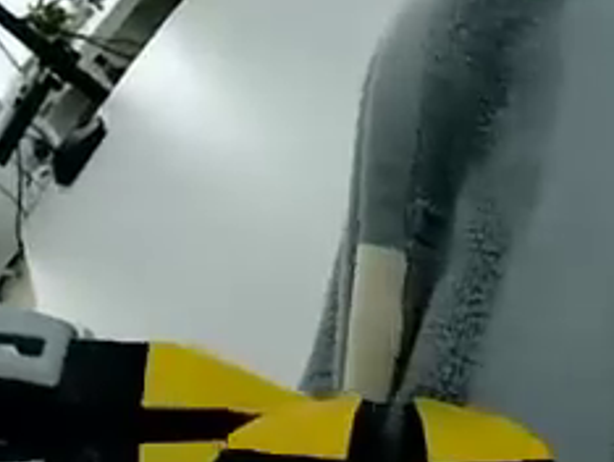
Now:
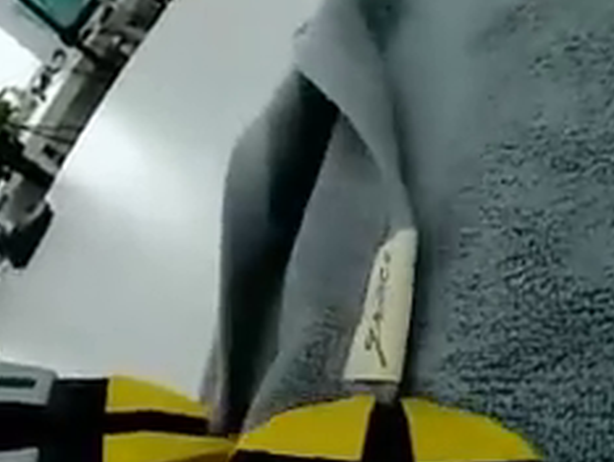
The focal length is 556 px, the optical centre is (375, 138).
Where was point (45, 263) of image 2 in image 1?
[94, 182]
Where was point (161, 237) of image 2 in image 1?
[232, 179]
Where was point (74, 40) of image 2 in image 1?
out of view
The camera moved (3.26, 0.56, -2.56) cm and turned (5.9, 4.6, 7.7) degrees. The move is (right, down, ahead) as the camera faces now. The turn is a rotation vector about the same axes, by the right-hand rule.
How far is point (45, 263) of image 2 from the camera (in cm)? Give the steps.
Match in image 1: (94, 182)
Lens distortion: too large to triangulate
Depth by eye ≈ 50.3 cm
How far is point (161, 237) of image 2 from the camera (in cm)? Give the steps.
Match in image 1: (232, 179)
Lens distortion: too large to triangulate
Depth by eye ≈ 32.0 cm
